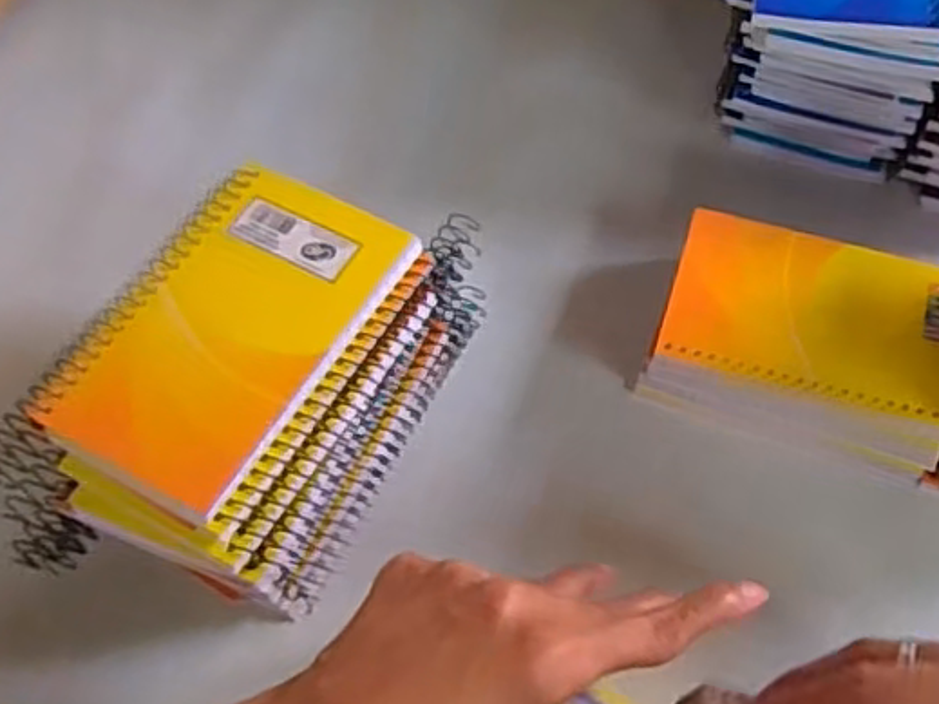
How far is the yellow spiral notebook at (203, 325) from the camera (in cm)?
38.0
